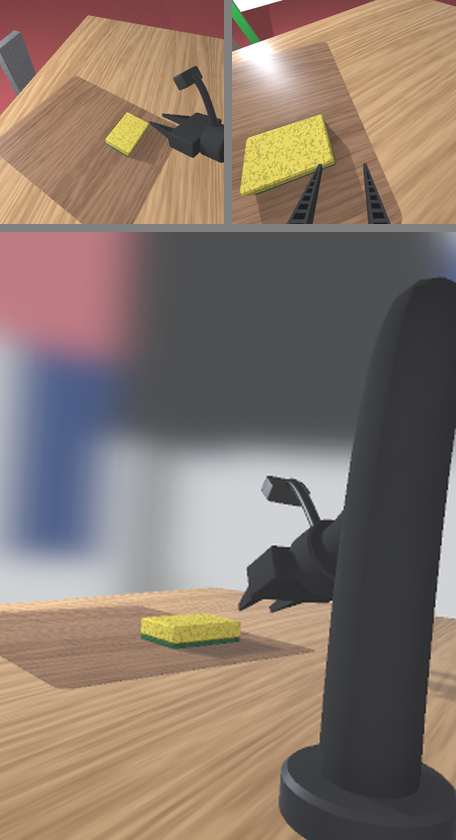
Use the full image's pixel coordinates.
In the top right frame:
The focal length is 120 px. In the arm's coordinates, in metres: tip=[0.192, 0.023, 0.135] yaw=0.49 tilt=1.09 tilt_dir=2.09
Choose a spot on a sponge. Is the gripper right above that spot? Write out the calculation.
Sponge: at (285, 155)
Going straight down, the gripper lands at: (346, 171)
Offset right in the picture ≈ -0.077 m
Offset up in the picture ≈ 0.016 m
Picture right, in the arm's axes = (cos(yaw), sin(yaw)) = (cos(0.49), sin(0.49)) = (0.882, 0.471)
Picture up, in the arm's axes = (-sin(yaw), cos(yaw)) = (-0.471, 0.882)
Move = offset right × picture right + offset up × picture up = -0.077 × (0.882, 0.471) + 0.016 × (-0.471, 0.882) = (-0.075, -0.022) m
Target = tip + move = (0.192, 0.023) + (-0.075, -0.022) = (0.117, 0.001) m
Distance to move = √((-0.075)² + (-0.022)²) = 0.078 m
Lined up (within 0.02 m)? 0.078 ≥ 0.02, so no
